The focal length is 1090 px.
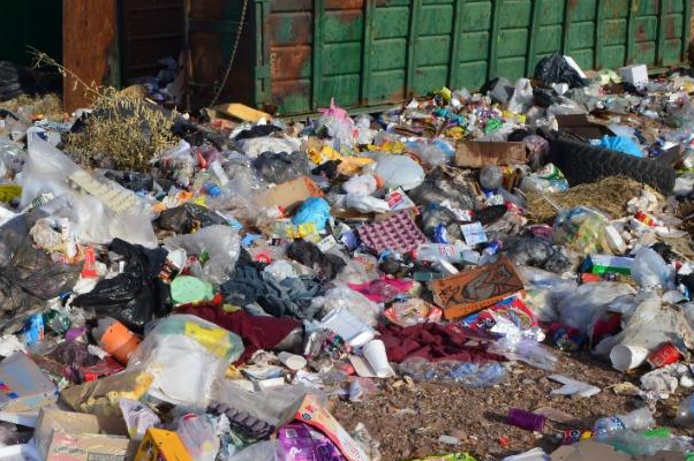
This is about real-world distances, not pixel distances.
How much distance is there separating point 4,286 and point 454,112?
511 centimetres

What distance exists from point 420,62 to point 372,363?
17.1 feet

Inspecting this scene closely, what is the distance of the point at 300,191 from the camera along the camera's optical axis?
6.49 meters

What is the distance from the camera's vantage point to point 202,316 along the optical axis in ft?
16.0

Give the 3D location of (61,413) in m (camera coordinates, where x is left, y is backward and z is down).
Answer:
(1.04, -3.90, 0.67)

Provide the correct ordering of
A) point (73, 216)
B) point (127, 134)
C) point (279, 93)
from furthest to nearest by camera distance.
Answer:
point (279, 93)
point (127, 134)
point (73, 216)

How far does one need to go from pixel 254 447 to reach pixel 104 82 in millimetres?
6170

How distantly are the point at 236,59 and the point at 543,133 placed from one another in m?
2.35

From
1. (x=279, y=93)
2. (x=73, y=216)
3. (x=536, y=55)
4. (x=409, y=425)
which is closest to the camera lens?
(x=409, y=425)

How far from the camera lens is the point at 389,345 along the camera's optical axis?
491 centimetres

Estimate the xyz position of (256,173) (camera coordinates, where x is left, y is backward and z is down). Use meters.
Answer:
(0.57, -6.84, -0.36)

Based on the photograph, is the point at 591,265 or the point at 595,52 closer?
the point at 591,265

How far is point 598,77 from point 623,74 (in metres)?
0.36

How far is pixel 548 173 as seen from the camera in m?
7.45

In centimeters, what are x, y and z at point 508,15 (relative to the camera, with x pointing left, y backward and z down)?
(-146, -1018, -197)

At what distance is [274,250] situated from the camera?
576 centimetres

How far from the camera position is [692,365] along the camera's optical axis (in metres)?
4.78

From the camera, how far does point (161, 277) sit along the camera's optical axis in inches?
204

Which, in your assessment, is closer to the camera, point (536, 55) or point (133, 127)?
point (133, 127)

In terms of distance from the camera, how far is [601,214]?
623 cm

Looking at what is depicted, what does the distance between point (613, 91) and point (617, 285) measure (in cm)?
592

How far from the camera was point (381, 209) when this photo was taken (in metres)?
6.40

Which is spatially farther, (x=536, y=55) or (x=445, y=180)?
(x=536, y=55)
